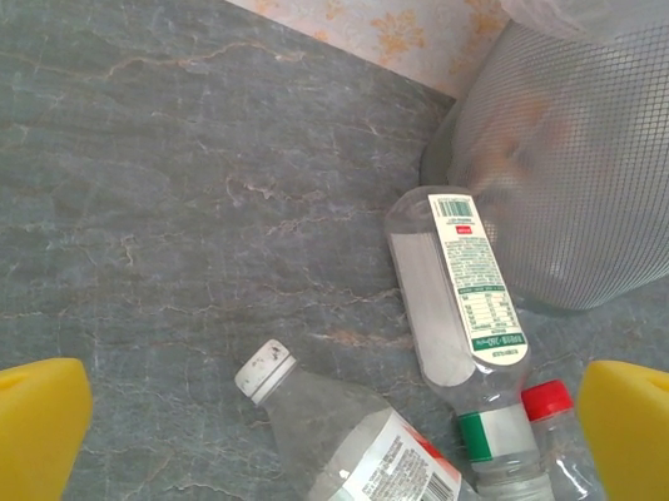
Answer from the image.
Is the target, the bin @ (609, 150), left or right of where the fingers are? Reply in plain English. Hmm, right.
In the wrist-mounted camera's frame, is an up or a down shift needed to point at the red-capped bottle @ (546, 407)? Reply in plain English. Looks like down.
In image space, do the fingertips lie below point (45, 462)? No.
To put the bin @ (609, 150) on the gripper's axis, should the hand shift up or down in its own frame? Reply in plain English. In the gripper's own frame, pointing straight at the bin @ (609, 150) requires the gripper to move down.
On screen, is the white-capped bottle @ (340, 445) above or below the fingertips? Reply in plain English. In the image, the white-capped bottle @ (340, 445) is below the fingertips.
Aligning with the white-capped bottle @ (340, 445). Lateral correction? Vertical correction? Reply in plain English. Jog 0.1 inches to the right and 5.4 inches down.
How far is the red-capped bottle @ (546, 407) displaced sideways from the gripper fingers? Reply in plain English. That's 5.3 inches to the right.
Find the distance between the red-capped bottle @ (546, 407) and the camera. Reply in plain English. It's 12.2 inches away.
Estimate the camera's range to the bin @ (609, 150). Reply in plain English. I'd estimate 11.2 inches.
